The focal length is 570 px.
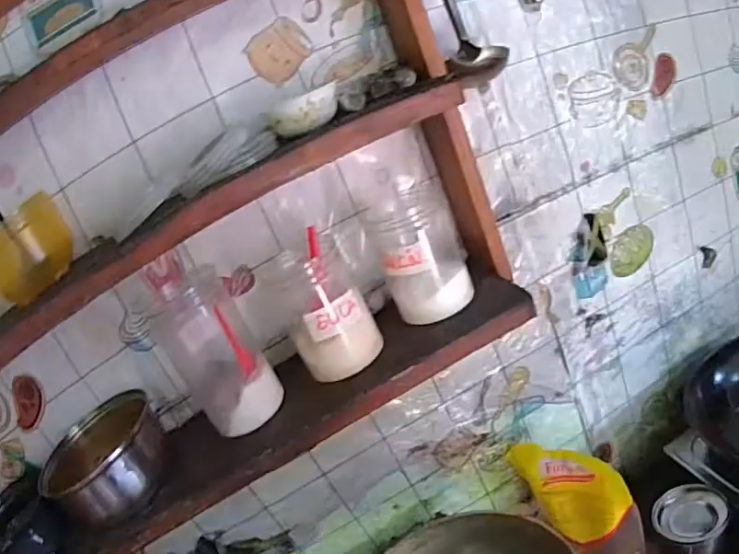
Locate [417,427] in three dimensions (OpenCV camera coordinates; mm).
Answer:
(64, 211, 775)

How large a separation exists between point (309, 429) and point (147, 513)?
8.21 inches

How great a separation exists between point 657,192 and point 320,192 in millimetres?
513

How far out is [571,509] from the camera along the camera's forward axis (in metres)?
0.768

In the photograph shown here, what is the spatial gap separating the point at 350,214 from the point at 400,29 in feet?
0.730

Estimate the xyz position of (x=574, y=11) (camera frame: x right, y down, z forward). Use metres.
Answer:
(0.255, -0.374, 0.680)

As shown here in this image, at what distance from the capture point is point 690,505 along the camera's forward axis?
719 millimetres

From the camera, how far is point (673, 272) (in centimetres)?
83.7

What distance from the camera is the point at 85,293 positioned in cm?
46.0

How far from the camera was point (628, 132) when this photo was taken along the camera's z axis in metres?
0.746

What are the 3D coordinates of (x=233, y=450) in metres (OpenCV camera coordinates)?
(-0.155, 0.181, 0.587)

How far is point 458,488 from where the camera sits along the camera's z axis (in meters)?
0.823

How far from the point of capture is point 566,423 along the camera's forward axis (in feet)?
2.776

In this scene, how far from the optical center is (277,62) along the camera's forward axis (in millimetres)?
607

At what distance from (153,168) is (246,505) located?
0.457m

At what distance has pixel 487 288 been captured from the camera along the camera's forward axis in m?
0.617
